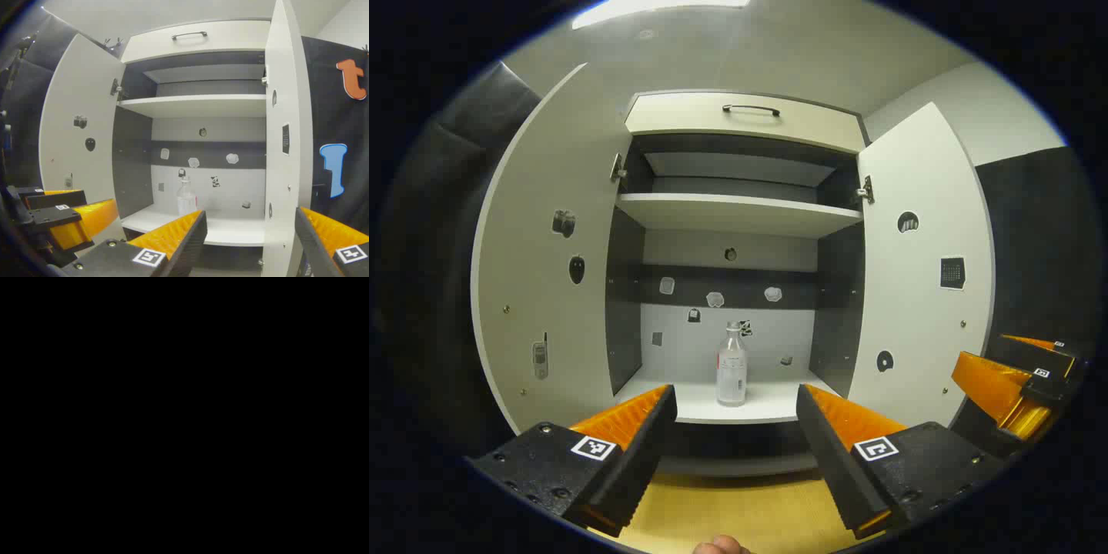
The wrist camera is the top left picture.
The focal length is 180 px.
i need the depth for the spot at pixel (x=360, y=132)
~516 millimetres
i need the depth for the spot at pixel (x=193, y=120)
~766 millimetres
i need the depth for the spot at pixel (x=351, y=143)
~538 millimetres
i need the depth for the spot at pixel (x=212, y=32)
~453 millimetres
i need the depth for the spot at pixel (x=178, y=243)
~101 millimetres
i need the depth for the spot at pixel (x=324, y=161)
~590 millimetres
